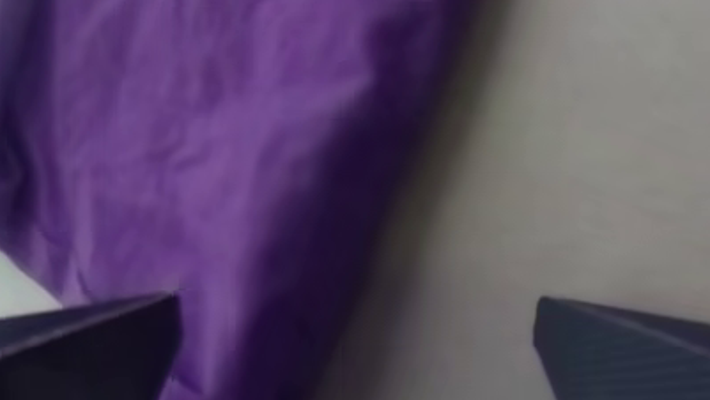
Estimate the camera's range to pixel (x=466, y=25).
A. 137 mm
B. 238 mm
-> A. 137 mm
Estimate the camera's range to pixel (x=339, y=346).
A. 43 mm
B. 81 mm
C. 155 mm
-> C. 155 mm
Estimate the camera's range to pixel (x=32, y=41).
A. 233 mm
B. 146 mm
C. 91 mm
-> A. 233 mm
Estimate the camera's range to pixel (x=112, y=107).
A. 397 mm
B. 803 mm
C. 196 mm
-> C. 196 mm
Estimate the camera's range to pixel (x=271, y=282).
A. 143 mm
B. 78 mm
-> A. 143 mm
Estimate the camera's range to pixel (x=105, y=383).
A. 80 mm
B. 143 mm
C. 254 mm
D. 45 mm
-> A. 80 mm
